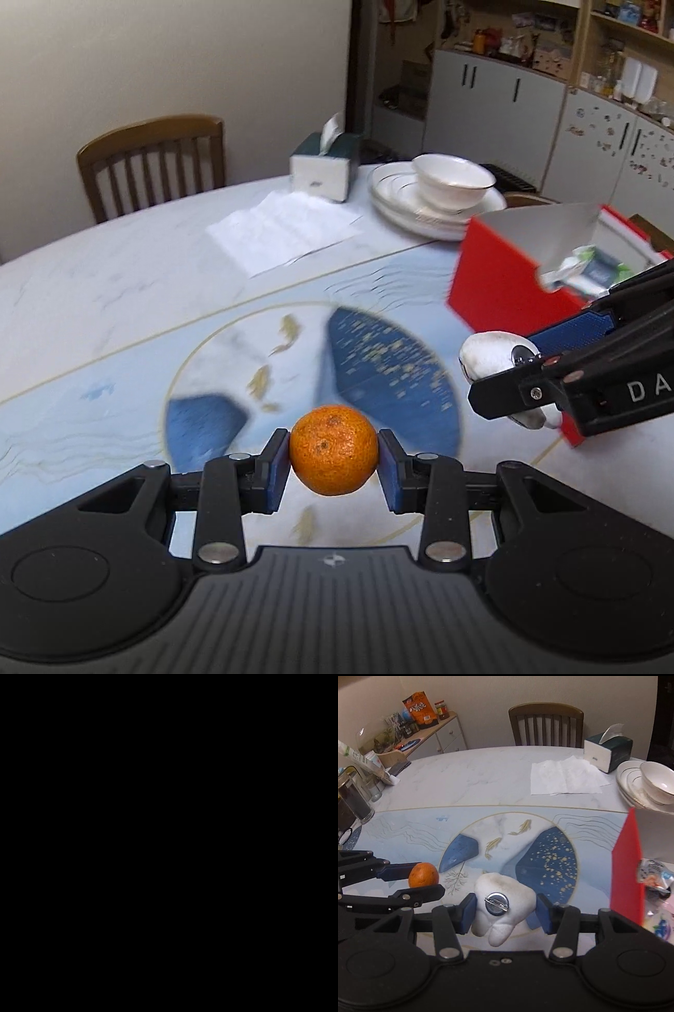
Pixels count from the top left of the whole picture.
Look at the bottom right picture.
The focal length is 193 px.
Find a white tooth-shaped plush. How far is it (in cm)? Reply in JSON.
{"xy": [505, 902], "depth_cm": 12.6}
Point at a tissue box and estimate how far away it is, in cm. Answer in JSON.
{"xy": [608, 751], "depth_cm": 36.8}
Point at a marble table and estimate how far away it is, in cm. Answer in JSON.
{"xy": [472, 779], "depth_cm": 48.7}
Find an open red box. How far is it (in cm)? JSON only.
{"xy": [627, 872], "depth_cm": 19.9}
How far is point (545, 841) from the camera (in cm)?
33.4
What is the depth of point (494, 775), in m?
0.48
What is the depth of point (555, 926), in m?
0.10
